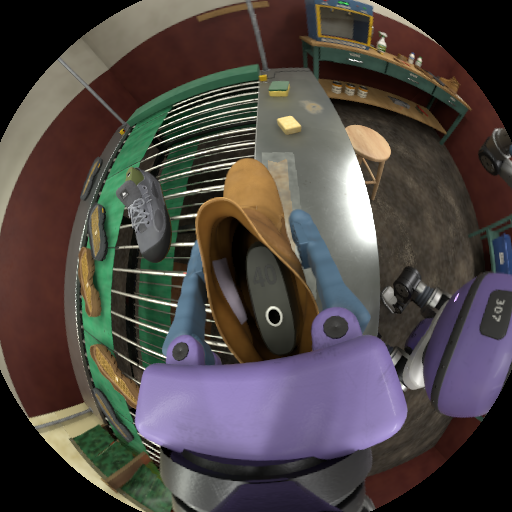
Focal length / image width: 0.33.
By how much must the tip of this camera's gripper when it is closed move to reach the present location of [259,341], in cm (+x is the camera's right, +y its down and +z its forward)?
(0.6, 8.8, 0.0)

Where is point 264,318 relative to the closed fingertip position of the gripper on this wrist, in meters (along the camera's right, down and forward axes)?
(0.009, 0.058, -0.020)

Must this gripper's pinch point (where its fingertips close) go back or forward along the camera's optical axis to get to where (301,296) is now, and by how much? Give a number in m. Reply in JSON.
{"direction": "back", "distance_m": 0.023}

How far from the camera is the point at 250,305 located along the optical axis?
15.5cm

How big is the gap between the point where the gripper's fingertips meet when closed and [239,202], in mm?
63

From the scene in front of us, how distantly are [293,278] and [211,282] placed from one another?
81 mm

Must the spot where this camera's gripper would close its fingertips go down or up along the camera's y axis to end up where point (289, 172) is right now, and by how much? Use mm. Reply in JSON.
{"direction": "up", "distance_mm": 165}

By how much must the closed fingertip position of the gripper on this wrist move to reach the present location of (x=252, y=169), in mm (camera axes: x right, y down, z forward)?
(-1, -103, 72)

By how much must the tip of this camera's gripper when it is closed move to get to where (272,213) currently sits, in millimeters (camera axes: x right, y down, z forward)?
(19, -27, 22)

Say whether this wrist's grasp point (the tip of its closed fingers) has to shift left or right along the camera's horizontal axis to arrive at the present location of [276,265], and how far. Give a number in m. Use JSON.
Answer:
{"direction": "right", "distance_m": 0.018}

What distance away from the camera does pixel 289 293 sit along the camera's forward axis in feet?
0.39

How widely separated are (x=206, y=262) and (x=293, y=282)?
8.8 cm

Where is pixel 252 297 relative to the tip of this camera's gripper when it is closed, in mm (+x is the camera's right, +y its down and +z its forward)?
(1, 43, -16)

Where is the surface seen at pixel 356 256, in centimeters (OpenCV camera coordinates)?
(18.3, 0.1, 27.0)

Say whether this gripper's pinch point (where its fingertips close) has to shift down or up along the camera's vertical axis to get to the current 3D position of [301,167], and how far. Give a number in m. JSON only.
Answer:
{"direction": "up", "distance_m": 0.179}

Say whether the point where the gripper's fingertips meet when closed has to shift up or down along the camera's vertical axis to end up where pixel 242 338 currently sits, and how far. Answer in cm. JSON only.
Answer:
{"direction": "down", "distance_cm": 6.8}

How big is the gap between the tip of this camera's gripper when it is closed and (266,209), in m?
0.04

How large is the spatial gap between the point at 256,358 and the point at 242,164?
0.764 ft

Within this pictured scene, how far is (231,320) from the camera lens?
0.345ft

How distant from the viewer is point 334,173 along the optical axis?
0.31 metres
